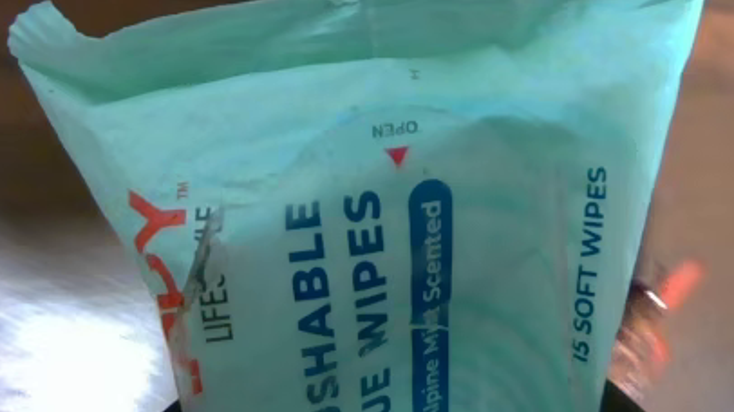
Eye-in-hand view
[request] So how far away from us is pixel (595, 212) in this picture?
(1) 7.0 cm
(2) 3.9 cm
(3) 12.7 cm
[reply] 1
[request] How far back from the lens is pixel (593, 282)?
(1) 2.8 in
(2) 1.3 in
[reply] 1
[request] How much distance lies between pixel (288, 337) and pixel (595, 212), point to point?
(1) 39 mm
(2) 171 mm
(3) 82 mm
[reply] 1
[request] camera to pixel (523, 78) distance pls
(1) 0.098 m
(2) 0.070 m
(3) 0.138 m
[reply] 2
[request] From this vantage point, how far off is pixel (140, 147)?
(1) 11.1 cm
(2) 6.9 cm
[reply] 2
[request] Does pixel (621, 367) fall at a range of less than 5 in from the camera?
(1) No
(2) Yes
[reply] 1
